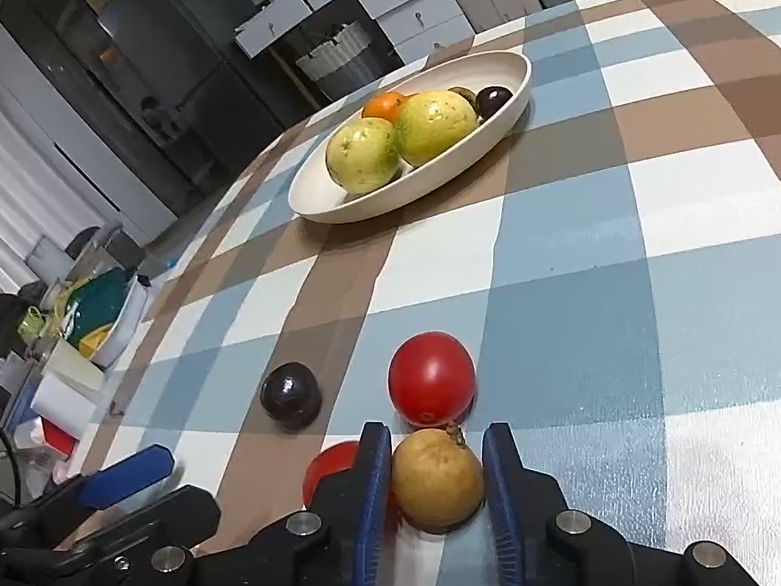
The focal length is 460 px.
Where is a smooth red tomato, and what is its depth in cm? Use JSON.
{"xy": [432, 378], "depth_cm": 14.6}
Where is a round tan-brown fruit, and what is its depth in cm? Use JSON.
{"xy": [438, 477], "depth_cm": 12.0}
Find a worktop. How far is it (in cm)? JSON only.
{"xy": [745, 290], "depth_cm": 12.7}
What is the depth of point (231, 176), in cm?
256.2
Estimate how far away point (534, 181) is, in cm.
22.2
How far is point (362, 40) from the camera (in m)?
1.756
